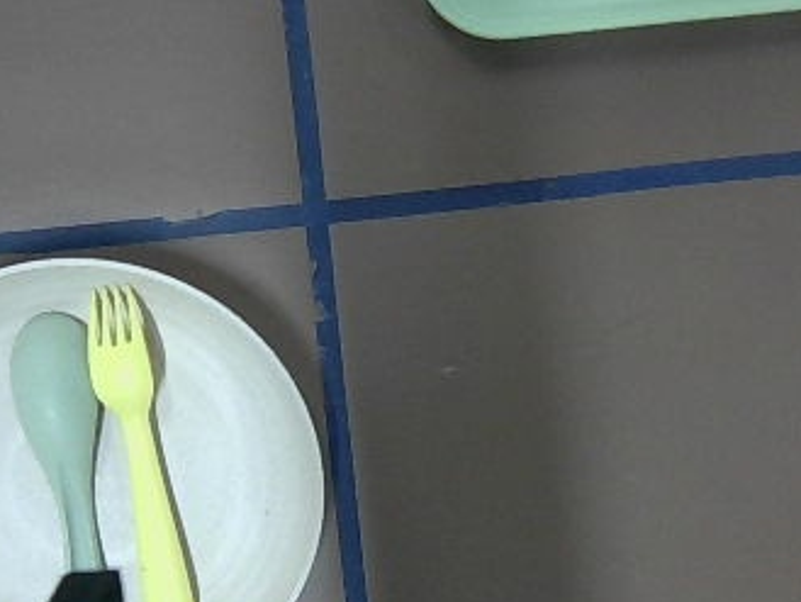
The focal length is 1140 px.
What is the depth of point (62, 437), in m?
0.47
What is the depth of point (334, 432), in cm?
49.4
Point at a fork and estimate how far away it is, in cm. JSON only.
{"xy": [115, 330], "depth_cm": 46.6}
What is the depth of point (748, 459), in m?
0.51
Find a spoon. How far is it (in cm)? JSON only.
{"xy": [57, 408], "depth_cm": 46.7}
